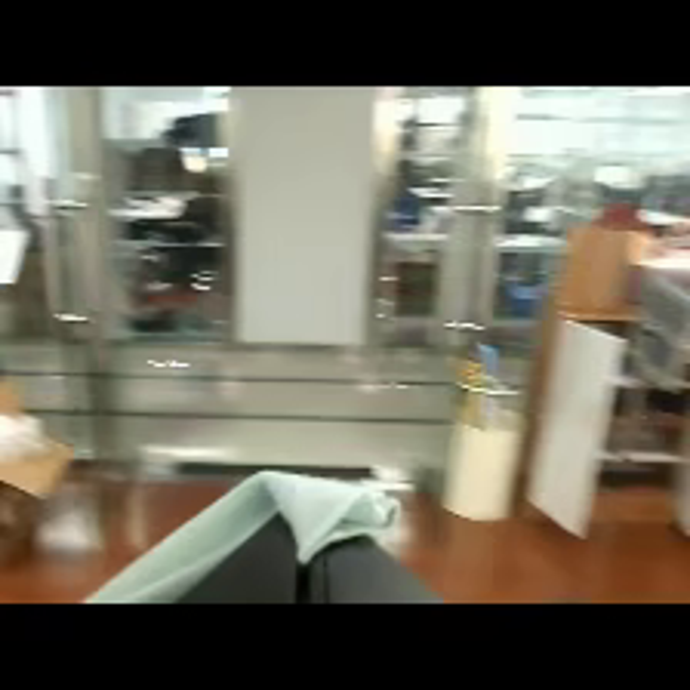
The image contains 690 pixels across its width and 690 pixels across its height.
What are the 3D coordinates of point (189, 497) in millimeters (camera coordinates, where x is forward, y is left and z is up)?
(1525, 238, -247)

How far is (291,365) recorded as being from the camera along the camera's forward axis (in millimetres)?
1942

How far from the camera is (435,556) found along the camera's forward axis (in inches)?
54.11

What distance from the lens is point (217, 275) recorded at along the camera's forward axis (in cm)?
194.9

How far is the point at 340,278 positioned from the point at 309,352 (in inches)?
8.61

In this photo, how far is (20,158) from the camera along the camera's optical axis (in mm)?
1625

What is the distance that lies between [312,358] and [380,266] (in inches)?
12.21

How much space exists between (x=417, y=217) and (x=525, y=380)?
0.500 metres

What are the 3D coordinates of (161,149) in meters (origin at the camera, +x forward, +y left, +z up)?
(1.858, 0.362, 0.616)

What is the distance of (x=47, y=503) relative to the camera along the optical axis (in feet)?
4.792

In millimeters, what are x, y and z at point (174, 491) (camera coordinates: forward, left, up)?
(1541, 274, -236)

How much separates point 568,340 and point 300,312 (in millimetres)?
713

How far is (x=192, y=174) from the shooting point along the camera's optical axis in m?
1.867

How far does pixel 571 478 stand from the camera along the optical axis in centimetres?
150.2

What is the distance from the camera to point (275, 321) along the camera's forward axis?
1.938 metres

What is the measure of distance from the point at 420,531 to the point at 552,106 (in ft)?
3.548

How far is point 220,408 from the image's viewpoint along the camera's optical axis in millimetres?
1945

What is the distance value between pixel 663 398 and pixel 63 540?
1.329 metres
